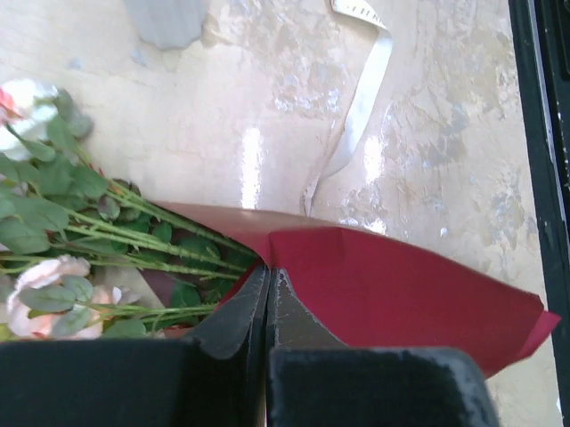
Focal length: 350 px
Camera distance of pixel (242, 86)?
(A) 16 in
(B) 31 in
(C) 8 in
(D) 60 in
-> (A) 16 in
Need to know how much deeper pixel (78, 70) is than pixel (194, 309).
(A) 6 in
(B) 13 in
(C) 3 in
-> (C) 3 in
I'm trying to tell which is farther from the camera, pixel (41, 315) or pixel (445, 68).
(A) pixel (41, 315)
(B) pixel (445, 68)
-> (B) pixel (445, 68)
